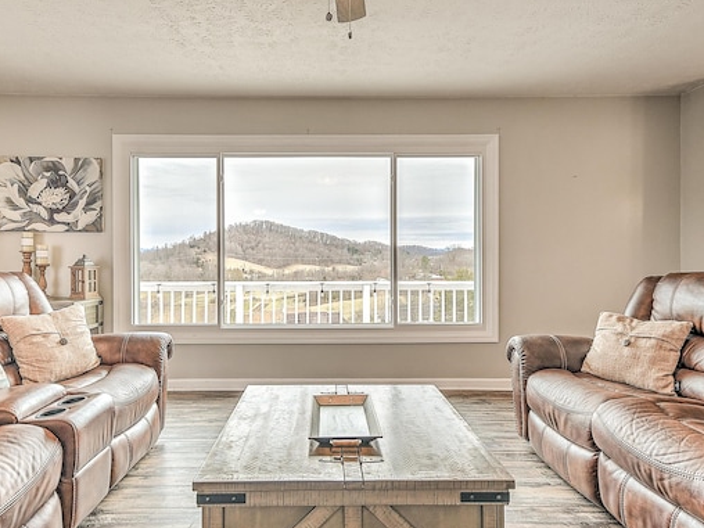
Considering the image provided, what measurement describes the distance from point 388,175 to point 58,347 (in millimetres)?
3009

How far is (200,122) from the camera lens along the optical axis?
481cm

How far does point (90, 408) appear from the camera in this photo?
250 centimetres

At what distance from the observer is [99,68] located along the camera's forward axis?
4012 mm

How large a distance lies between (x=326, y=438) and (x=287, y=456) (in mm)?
191

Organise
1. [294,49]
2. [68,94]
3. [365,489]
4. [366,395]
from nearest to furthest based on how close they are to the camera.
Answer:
[365,489], [366,395], [294,49], [68,94]

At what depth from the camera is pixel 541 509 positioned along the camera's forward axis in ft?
9.04

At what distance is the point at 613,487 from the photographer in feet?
8.32

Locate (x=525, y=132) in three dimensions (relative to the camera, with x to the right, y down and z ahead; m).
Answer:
(1.54, -1.17, 4.96)

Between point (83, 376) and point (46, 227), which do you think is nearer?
point (83, 376)

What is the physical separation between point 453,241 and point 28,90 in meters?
3.91

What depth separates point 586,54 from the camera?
12.8 ft

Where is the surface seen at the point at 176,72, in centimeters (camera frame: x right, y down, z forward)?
(-133, -145, 413)

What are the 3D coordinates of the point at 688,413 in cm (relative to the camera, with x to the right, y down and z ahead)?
(152, 68, 260)

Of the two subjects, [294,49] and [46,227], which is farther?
[46,227]

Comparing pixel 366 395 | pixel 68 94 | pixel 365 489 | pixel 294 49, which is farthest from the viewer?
pixel 68 94

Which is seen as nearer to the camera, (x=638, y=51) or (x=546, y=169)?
(x=638, y=51)

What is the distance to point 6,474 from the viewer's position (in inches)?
73.2

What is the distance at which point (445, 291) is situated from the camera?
5155 millimetres

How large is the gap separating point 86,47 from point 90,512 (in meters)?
2.85

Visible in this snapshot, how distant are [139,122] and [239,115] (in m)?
0.88

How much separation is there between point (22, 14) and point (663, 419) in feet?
12.7

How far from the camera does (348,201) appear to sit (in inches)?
197
